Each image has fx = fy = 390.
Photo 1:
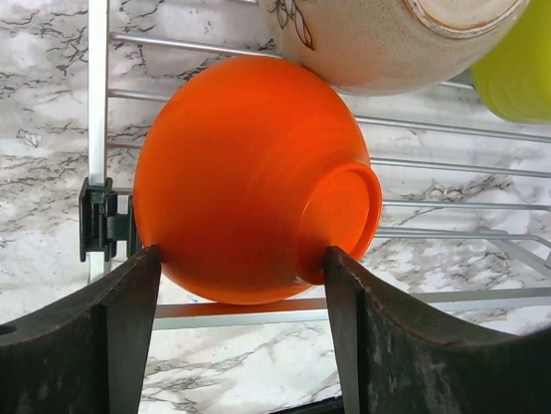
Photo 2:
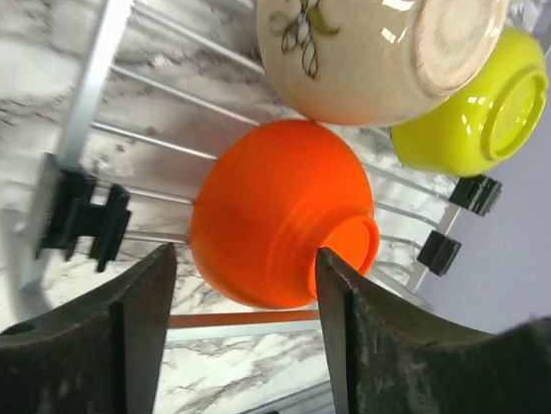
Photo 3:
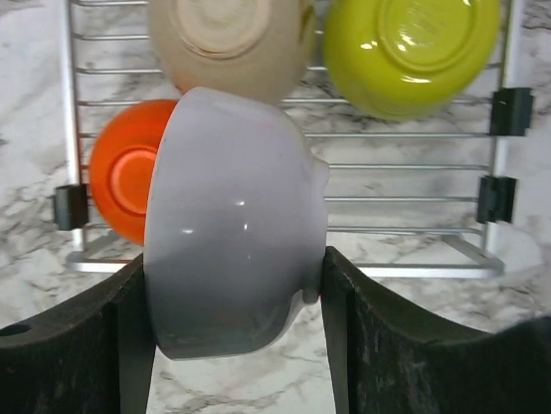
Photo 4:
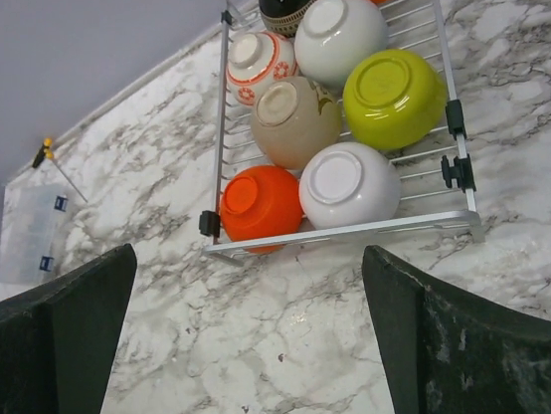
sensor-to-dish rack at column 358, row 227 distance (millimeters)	376
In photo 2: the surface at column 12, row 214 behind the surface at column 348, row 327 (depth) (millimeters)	92
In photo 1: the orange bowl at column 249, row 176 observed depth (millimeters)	132
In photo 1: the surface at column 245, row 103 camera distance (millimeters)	136
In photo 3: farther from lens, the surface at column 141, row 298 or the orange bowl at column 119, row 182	orange bowl at column 119, row 182
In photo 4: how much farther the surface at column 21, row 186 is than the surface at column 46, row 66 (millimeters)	178
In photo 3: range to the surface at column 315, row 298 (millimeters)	138
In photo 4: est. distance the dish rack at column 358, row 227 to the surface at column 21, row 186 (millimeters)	866
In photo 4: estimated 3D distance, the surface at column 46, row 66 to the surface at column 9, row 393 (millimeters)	813
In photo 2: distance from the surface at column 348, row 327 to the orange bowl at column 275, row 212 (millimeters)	81
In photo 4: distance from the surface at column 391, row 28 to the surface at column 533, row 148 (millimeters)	247
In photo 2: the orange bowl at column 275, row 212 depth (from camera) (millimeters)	169
